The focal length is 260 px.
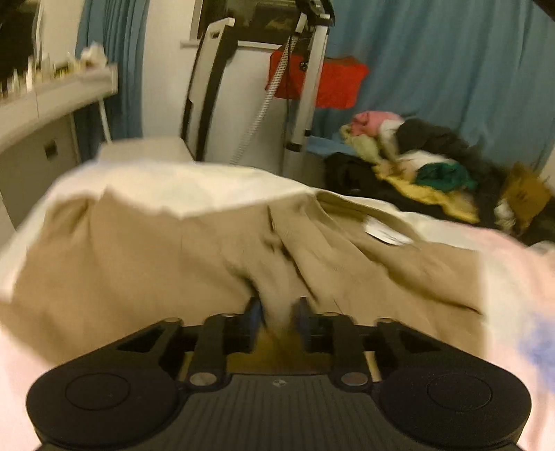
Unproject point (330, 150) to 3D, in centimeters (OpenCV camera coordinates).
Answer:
(19.3, -35.6, 98.7)

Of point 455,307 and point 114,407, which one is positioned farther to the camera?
point 455,307

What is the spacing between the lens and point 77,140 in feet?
3.785

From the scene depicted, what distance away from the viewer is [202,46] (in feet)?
2.610

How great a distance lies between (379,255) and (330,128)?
1064 millimetres

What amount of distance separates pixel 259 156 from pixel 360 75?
0.673 m

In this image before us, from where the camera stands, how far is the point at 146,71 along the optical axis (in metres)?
1.093

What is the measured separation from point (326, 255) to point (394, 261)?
0.207 ft

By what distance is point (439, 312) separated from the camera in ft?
0.579

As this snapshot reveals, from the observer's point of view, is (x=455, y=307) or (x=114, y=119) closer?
(x=455, y=307)

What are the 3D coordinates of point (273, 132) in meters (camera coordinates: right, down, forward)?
(-0.042, -0.516, 1.181)

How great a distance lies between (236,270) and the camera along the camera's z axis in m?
0.166

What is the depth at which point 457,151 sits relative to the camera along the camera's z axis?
781 millimetres

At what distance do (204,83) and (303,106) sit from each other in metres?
0.361

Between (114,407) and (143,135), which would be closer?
(114,407)

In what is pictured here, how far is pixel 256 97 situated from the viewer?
1.175 meters

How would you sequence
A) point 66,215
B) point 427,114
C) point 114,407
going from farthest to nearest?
1. point 427,114
2. point 66,215
3. point 114,407

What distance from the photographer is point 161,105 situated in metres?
1.232

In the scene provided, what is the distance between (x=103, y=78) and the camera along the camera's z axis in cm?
85.8

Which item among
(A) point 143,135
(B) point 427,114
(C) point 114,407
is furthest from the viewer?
(A) point 143,135

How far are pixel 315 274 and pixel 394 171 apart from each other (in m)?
0.894

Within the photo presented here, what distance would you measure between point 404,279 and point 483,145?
1458 millimetres

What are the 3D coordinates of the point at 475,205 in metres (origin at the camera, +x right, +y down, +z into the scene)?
(0.802, -0.142, 0.851)
